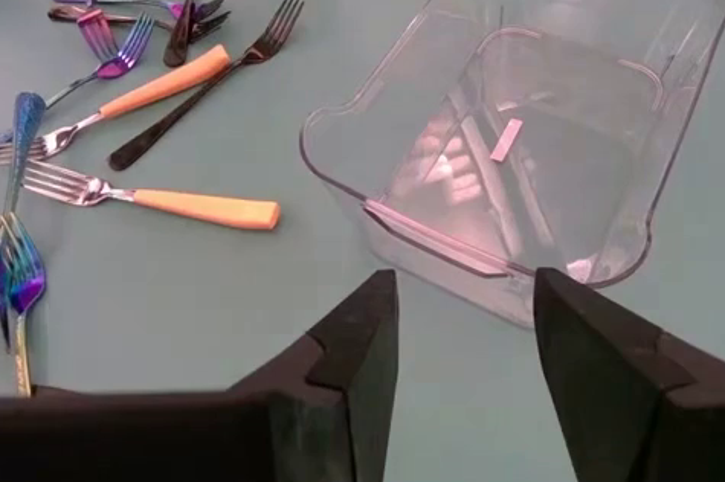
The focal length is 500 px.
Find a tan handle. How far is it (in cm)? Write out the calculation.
Position in the image: (196, 72)
Opposite edges: (104, 118), (226, 54)
Apparent size = sqrt((226 - 104)^2 + (118 - 54)^2) = 138 px
Real size: about 11.0 cm
Depth = focal length * real size / apparent size = 500 * 11.0 / 138 = 39.9 cm
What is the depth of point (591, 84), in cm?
38.0
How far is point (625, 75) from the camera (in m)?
0.38
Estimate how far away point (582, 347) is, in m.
0.08
